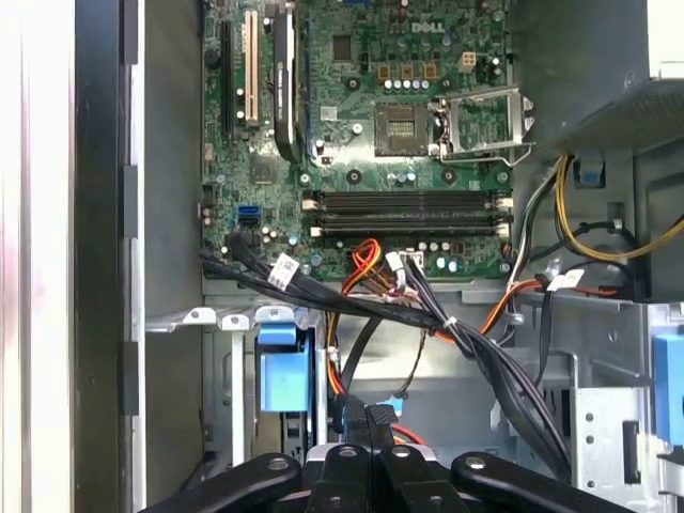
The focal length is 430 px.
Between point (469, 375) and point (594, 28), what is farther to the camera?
point (469, 375)

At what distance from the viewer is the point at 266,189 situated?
0.335 meters

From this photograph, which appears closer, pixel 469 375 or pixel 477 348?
pixel 477 348

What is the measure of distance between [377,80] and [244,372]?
253 mm

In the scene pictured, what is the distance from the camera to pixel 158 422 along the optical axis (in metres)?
0.246

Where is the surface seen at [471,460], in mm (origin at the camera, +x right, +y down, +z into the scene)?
(34, 51, 108)

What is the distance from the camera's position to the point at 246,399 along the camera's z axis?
19.8cm

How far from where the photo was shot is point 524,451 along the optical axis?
1.071ft

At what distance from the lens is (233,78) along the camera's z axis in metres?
0.332

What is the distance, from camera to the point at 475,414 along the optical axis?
0.350 metres

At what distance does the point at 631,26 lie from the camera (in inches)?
8.26

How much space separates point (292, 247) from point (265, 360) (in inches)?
5.92

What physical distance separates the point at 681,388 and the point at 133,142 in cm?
26.0

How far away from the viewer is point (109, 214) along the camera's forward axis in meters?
0.177

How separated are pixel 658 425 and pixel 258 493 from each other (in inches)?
7.30

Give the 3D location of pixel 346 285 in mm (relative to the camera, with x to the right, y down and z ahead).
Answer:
(5, 16, 277)

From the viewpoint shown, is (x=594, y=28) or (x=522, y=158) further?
(x=522, y=158)
